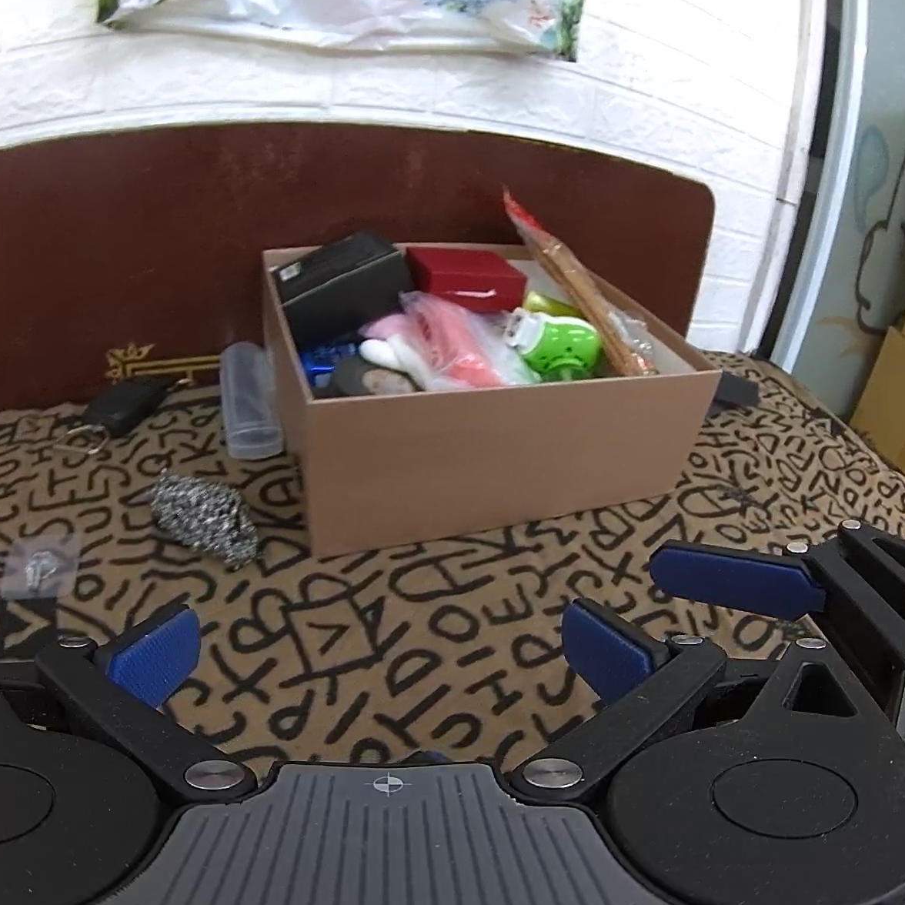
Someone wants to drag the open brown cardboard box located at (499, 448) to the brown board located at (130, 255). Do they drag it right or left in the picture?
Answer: left
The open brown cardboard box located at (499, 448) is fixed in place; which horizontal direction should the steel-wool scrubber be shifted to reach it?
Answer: right
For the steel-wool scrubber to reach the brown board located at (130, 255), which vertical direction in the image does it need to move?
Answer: up
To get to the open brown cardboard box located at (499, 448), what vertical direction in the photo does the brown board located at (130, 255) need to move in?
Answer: down
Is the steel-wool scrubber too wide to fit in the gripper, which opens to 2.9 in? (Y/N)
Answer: N
